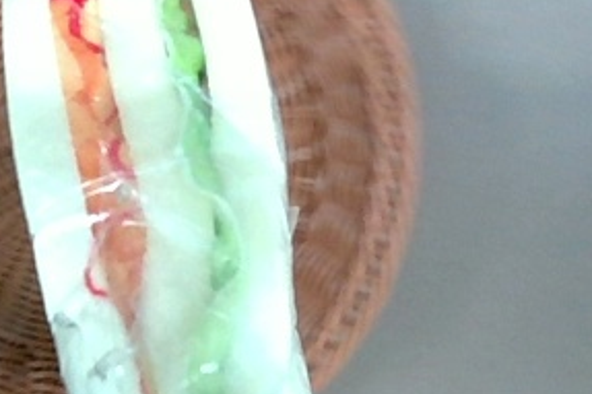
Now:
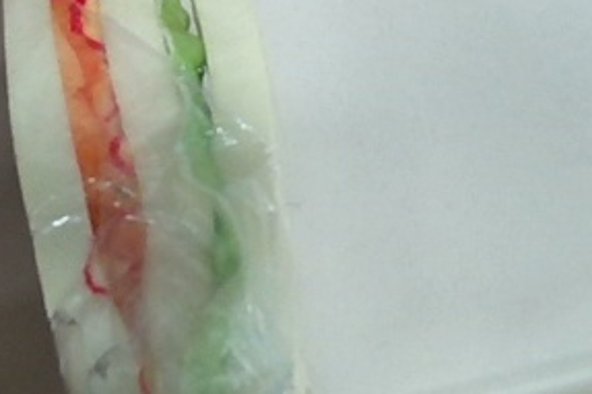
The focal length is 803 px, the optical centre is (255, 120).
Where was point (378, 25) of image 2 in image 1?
out of view
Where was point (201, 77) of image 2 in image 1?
moved
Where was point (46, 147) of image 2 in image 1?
moved
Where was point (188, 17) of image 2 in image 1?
moved
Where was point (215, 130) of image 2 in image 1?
moved
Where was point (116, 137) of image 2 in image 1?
moved
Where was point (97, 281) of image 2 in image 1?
moved
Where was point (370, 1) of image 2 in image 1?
out of view
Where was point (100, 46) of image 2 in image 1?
moved
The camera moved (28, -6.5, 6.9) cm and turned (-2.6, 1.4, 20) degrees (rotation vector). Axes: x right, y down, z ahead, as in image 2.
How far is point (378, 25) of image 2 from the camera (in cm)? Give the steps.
Same point in image 1: out of view, so can't triangulate
Depth ≈ 29.4 cm
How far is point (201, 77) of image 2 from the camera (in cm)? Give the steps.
Same point in image 1: it moved, so can't triangulate
Depth ≈ 14.0 cm
